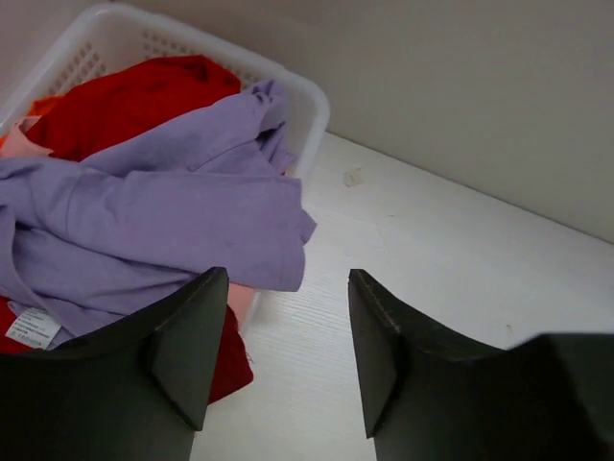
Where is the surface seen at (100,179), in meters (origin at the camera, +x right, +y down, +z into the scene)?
(-0.155, -0.043, 0.291)

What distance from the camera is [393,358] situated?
0.077 m

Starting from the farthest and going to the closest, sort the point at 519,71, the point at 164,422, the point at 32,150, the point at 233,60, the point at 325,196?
the point at 325,196 > the point at 233,60 > the point at 519,71 > the point at 32,150 > the point at 164,422

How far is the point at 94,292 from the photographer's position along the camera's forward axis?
0.258 m

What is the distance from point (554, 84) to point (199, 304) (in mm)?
378

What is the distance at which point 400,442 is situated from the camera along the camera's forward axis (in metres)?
0.078

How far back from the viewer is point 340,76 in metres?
0.406

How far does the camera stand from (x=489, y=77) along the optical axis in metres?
0.351

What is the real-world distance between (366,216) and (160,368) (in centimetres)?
40.2

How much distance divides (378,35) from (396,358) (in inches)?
13.72

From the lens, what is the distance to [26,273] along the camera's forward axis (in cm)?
25.5

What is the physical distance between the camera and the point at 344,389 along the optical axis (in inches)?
15.60

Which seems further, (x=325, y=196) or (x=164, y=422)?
(x=325, y=196)

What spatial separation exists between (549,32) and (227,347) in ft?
1.161

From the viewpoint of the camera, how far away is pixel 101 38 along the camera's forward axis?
14.92 inches

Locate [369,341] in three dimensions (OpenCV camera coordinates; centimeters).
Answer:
(2.0, 3.0, 10.5)

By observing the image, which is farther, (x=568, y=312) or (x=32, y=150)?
(x=568, y=312)

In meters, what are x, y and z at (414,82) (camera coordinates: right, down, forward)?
(0.118, -0.155, 0.383)

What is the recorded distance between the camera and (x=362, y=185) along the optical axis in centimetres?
47.7

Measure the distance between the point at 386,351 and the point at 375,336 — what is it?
0.037ft

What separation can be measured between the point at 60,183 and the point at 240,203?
0.434 ft

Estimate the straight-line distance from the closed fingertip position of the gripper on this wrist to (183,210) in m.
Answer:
0.174

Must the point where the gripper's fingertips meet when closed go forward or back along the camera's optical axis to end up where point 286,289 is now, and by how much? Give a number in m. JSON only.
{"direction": "forward", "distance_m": 0.162}

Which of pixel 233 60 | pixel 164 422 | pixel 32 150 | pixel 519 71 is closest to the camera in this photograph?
pixel 164 422

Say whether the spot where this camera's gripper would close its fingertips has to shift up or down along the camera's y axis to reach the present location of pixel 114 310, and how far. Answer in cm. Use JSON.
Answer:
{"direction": "down", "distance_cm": 3.7}

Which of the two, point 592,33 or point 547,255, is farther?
point 547,255

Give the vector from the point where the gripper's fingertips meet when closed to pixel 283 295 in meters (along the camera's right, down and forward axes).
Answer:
(-0.013, 0.050, 0.266)
